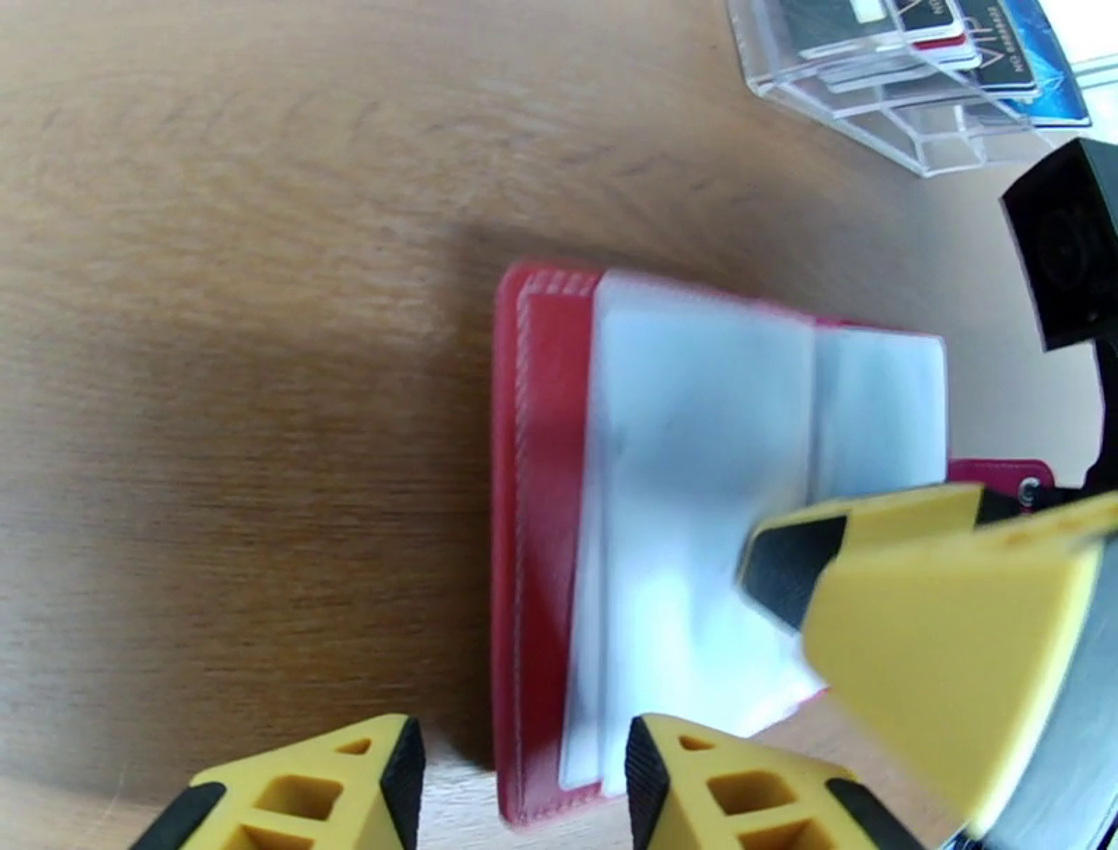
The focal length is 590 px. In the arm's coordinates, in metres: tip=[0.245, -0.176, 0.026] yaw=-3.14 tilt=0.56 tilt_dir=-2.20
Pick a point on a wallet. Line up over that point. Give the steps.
Wallet: pixel (548, 559)
Going straight down, the gripper lands at: (532, 709)
Error right in the image: about 0.001 m
Error up in the image: about 0.029 m
Image right, in the arm's axes = (cos(yaw), sin(yaw)) = (cos(-3.14), sin(-3.14)) = (-1.000, -0.002)
Image up, in the arm's axes = (-sin(yaw), cos(yaw)) = (0.002, -1.000)
Move = error right * image right + error up * image up = 0.001 * (-1.000, -0.002) + 0.029 * (0.002, -1.000) = (-0.001, -0.029) m
Target = tip + move = (0.245, -0.176) + (-0.001, -0.029) = (0.244, -0.205) m
Distance to move = sqrt((-0.001)^2 + (-0.029)^2) = 0.029 m
Lined up to begin with (within 0.02 m)? 0.029 >= 0.02, so no
